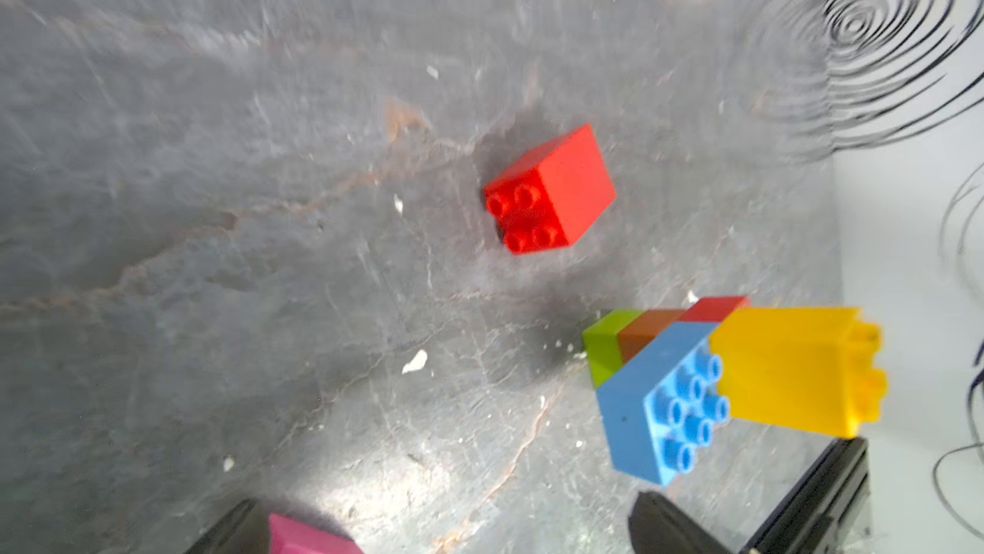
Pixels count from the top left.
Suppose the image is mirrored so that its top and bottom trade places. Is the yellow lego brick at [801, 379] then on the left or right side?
right
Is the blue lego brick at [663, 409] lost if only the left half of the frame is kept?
yes
